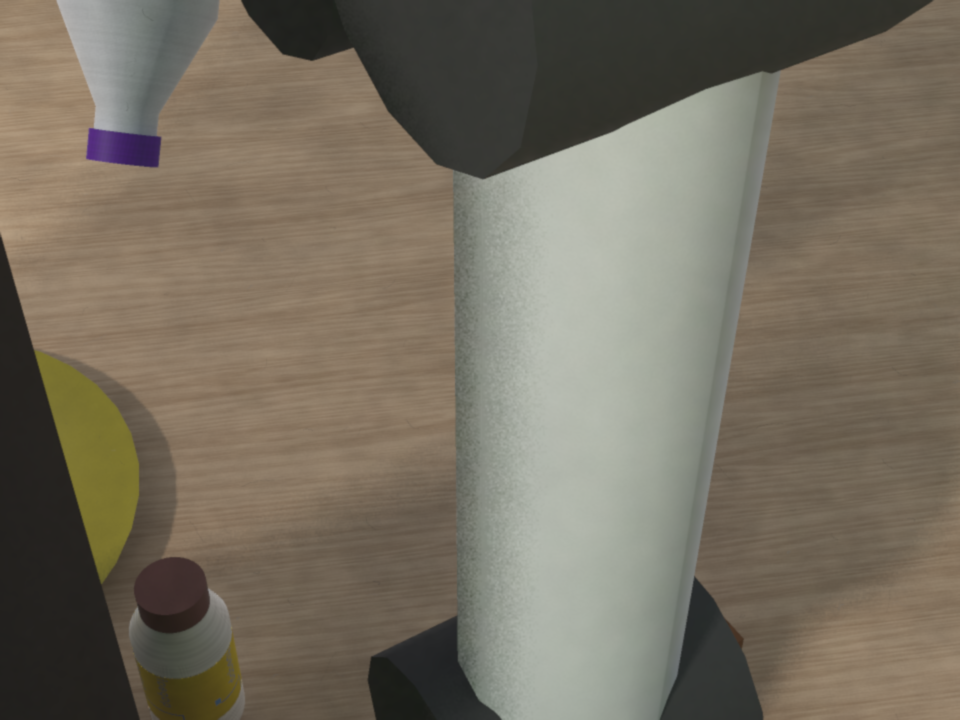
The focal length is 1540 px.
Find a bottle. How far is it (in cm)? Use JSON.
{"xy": [184, 645], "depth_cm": 64.6}
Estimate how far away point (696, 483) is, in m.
0.424
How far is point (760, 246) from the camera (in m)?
0.935
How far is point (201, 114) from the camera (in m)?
1.032
